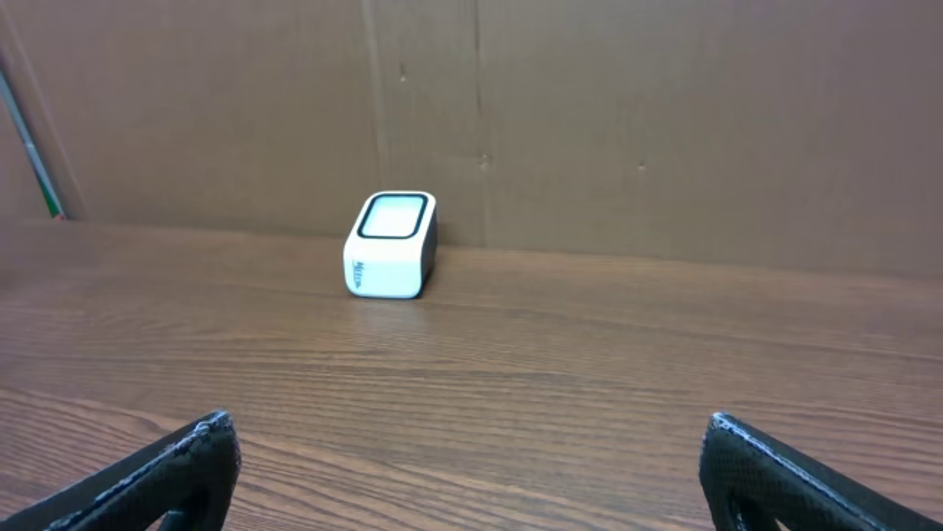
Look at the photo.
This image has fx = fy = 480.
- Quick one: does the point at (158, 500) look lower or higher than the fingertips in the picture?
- The point at (158, 500) is lower in the picture.
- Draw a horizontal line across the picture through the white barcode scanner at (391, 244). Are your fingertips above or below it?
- In the picture, the fingertips are below the white barcode scanner at (391, 244).
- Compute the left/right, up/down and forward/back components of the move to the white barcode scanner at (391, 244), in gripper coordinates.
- Move the gripper 86 mm left, 127 mm down and 412 mm forward.
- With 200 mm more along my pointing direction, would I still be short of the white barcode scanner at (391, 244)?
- Yep.
